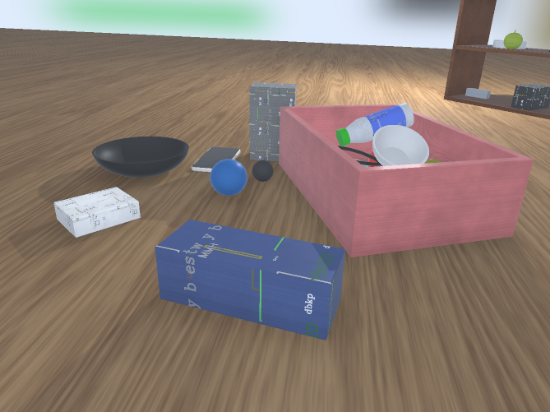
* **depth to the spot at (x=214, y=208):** 26.7 inches
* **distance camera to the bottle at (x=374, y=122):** 27.6 inches
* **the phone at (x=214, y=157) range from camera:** 34.9 inches
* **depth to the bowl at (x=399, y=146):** 26.7 inches
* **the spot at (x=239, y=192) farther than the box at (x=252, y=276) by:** 12.0 inches
